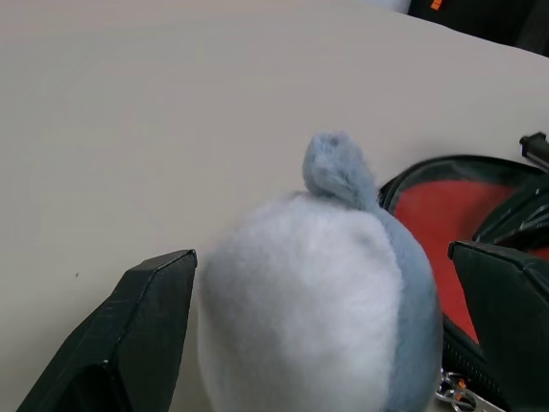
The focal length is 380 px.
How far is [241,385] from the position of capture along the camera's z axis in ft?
0.267

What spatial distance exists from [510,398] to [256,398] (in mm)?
54

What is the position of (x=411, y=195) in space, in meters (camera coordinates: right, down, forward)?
(0.079, -0.006, 0.218)

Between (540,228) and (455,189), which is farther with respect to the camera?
(455,189)

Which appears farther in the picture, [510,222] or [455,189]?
[455,189]

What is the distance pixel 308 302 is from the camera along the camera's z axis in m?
0.074

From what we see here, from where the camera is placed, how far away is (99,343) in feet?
0.201

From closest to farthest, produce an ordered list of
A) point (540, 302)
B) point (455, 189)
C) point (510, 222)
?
1. point (540, 302)
2. point (510, 222)
3. point (455, 189)

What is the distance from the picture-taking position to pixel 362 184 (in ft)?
0.319

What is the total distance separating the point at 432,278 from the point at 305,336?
1.39 inches

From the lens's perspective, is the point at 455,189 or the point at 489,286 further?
the point at 455,189

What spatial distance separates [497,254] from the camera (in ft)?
0.273

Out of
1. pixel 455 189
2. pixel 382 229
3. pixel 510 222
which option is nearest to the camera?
pixel 382 229

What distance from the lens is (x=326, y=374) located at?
7.0 cm

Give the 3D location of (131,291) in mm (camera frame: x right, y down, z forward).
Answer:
(-28, 17, 74)

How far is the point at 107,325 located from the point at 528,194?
18.1 cm

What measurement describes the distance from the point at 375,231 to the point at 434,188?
160 millimetres

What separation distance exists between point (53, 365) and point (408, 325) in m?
0.065

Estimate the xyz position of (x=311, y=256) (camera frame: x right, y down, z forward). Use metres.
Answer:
(0.008, 0.011, 0.079)

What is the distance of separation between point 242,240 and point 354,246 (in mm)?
25

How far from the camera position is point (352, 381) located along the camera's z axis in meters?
0.069

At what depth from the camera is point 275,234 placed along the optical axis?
3.31 inches

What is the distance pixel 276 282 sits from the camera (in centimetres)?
7.7
